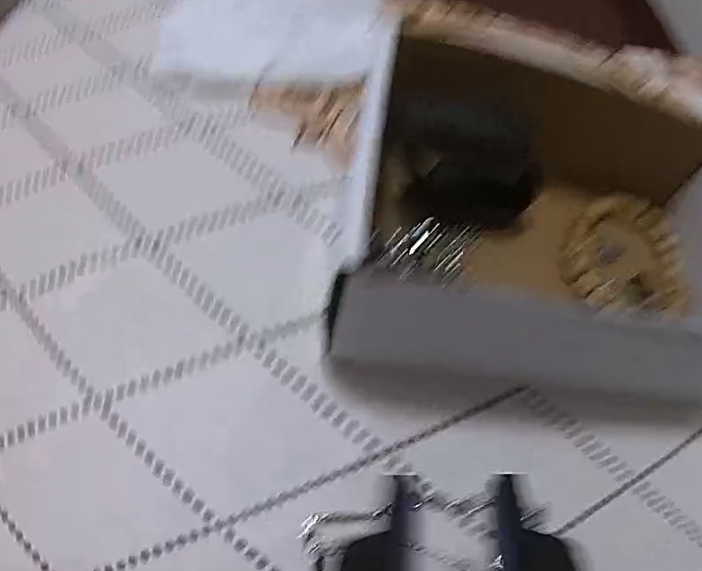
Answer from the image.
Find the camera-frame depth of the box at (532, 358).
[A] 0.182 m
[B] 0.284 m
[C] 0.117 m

[A]

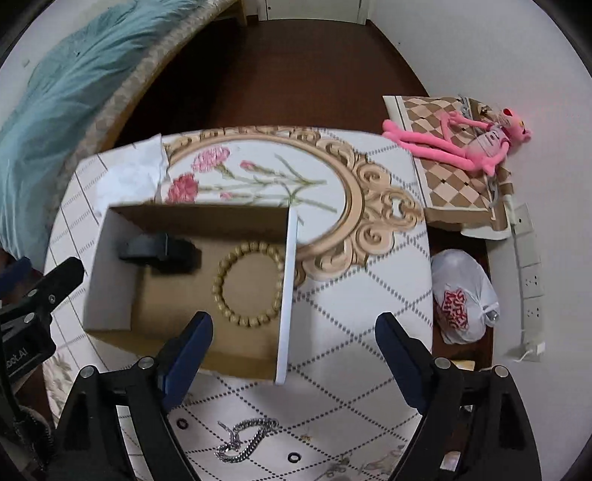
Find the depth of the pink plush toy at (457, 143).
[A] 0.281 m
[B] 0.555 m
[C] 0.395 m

[B]

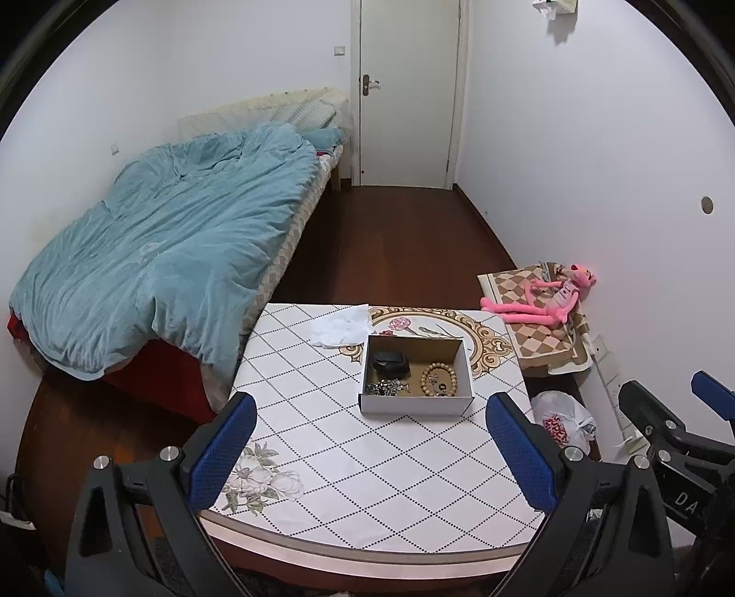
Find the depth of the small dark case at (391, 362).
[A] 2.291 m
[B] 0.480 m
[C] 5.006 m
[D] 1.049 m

[B]

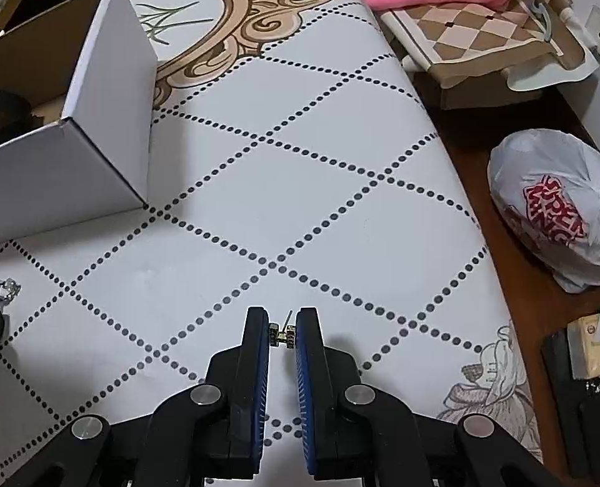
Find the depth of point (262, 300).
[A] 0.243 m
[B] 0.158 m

[B]

